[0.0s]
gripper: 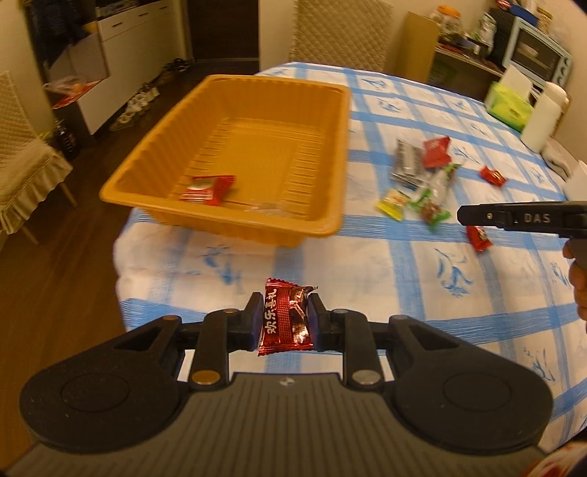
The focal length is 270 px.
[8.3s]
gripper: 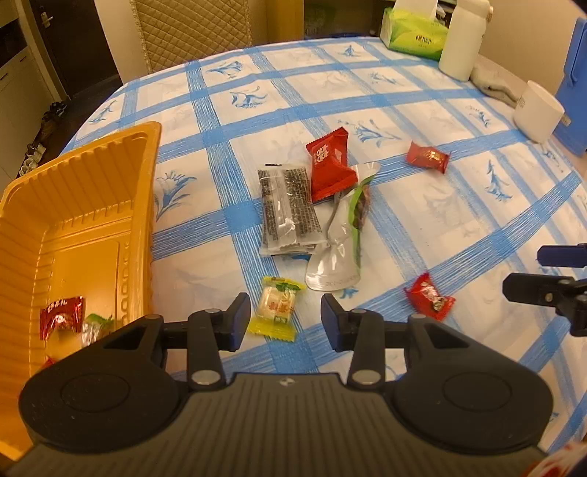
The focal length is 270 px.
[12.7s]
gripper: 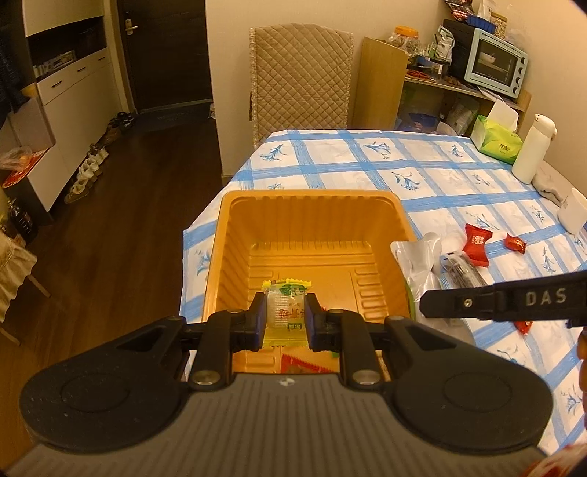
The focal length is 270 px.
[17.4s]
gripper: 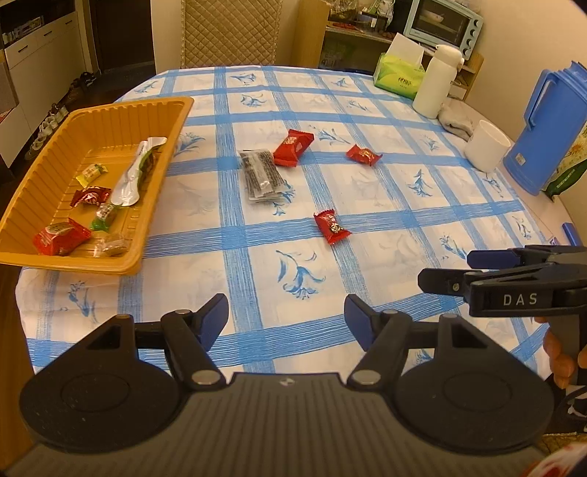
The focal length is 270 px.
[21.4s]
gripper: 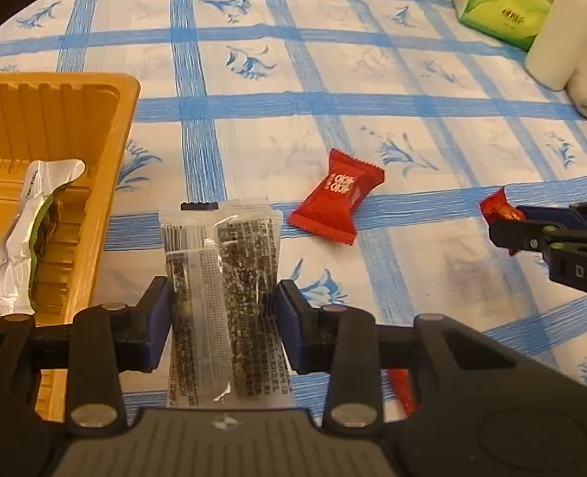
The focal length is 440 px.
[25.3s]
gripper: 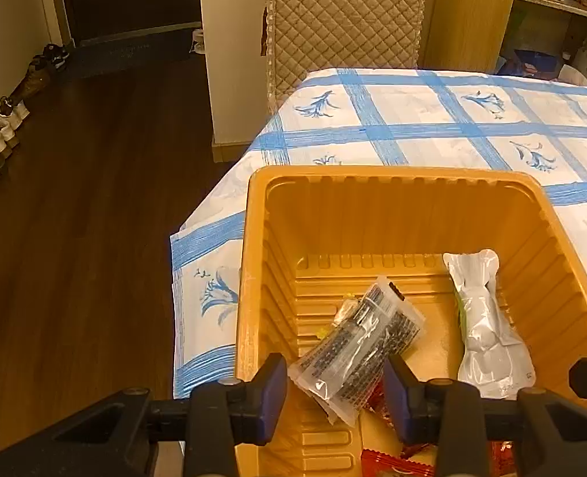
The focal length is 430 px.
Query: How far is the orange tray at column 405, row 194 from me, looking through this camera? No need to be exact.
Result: 29 cm
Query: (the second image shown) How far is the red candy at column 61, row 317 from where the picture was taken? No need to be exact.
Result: 16 cm
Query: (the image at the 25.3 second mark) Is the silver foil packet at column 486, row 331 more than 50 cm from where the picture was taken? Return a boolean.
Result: False
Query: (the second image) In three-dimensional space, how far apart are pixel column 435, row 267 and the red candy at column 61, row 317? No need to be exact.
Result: 32 cm
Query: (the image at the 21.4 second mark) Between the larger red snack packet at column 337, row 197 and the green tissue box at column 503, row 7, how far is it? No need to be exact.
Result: 44 cm
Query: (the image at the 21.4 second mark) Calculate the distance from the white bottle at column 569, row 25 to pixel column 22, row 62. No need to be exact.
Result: 63 cm
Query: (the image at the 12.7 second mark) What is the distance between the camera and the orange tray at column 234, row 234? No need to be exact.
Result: 30 cm
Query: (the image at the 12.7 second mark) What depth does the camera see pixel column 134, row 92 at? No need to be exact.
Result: 240 cm
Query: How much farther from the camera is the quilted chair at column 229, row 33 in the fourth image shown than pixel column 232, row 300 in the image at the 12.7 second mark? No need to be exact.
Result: 68 cm
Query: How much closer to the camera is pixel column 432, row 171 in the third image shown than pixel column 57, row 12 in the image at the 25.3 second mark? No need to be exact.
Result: 177 cm
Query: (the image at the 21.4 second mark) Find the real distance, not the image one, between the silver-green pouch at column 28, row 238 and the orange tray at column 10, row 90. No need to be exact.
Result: 11 cm
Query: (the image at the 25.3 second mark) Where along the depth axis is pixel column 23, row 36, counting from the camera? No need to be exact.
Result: 199 cm
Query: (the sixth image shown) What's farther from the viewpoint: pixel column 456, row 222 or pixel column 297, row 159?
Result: Pixel column 297, row 159
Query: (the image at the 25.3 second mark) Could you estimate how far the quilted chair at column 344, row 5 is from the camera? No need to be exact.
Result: 100 cm
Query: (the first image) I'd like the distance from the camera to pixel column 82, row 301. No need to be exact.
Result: 94 cm
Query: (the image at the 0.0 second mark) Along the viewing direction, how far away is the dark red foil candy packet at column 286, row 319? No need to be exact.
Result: 15 cm
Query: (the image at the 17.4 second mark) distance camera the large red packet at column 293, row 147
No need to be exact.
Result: 35 cm
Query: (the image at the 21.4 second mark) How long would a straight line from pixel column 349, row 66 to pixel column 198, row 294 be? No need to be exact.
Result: 35 cm
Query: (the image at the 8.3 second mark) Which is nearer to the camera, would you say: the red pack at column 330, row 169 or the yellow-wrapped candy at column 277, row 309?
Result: The yellow-wrapped candy
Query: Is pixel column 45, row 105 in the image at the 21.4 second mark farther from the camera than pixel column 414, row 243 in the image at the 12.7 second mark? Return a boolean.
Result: True
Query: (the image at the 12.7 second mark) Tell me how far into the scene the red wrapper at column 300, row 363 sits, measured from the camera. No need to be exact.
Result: 24 cm
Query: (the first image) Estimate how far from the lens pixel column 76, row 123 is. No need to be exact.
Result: 143 cm
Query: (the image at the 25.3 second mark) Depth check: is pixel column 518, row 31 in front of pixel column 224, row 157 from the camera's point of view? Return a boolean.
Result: True
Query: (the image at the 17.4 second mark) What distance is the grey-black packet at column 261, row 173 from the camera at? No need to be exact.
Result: 32 cm
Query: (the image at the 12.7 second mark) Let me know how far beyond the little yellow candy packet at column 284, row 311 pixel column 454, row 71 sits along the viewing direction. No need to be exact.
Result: 84 cm
